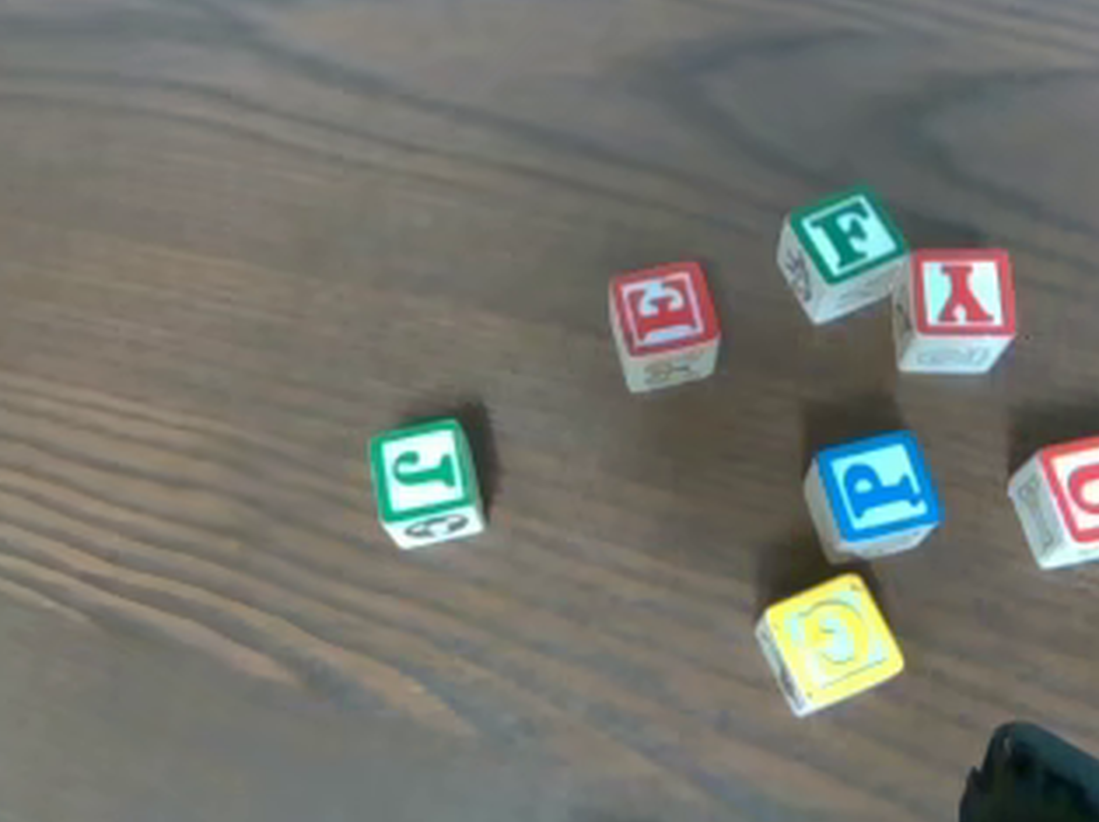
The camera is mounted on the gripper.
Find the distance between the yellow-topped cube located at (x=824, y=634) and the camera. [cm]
32.5 centimetres
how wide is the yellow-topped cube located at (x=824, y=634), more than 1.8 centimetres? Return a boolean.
true
